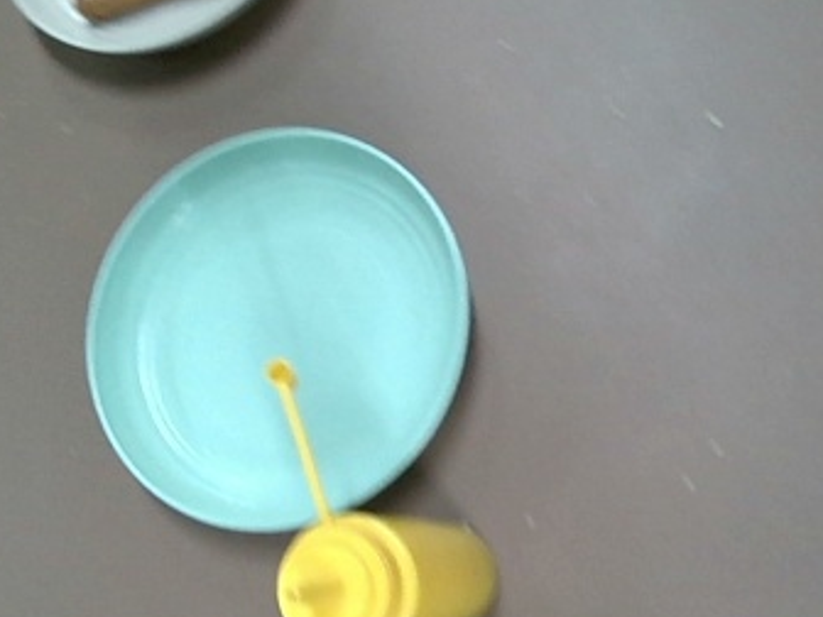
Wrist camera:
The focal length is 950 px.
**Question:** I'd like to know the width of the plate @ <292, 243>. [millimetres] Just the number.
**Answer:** 197

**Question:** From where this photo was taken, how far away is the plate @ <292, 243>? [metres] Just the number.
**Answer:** 0.482

